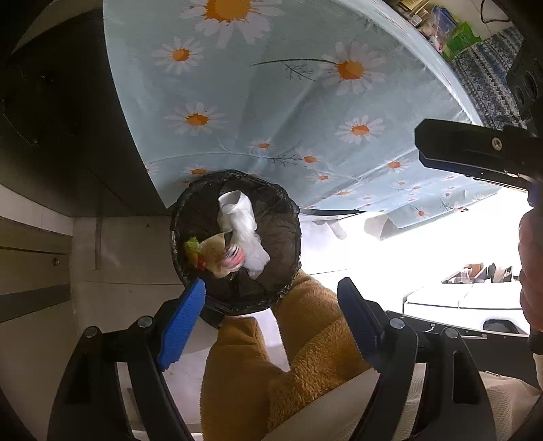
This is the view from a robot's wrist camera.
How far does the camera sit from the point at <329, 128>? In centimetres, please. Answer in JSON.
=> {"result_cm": 21.6}
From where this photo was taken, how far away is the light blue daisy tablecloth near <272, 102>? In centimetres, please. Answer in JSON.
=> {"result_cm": 17.5}
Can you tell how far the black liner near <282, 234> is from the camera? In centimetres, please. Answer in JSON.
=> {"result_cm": 42.5}
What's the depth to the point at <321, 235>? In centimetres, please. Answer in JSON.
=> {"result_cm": 107.5}
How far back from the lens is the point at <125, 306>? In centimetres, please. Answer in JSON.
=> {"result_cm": 66.2}
